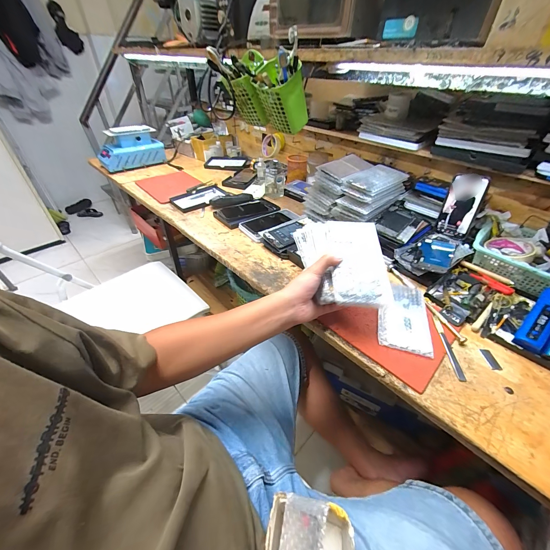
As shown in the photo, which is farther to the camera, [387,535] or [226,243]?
[226,243]

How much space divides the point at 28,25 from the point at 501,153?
7.041 ft

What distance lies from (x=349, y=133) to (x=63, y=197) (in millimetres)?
2130

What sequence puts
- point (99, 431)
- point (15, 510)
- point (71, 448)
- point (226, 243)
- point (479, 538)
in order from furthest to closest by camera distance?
point (226, 243), point (479, 538), point (99, 431), point (71, 448), point (15, 510)

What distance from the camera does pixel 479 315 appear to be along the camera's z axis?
18.98 inches

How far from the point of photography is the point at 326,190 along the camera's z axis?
2.260 ft

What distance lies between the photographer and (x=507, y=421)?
0.354 m

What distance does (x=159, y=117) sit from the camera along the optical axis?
2162mm

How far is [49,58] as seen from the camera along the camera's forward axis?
1.382m

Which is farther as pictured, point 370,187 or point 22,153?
point 22,153

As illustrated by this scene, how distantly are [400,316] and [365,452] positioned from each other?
49.2 cm

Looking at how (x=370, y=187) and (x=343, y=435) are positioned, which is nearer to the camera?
(x=370, y=187)

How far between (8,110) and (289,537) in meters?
2.262

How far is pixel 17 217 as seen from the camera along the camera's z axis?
4.580ft

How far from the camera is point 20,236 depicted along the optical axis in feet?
4.707

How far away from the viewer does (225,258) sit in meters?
0.632

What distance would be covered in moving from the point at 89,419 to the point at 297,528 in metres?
0.254

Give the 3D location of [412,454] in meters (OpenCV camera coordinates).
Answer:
(0.410, 0.536, 0.762)

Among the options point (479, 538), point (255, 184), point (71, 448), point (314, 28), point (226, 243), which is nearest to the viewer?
point (71, 448)

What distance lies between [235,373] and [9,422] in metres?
0.417

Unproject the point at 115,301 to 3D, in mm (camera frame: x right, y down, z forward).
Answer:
(-581, 95, 926)

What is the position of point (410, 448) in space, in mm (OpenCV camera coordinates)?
(409, 525, 772)

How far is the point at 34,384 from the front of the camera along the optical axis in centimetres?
21.5
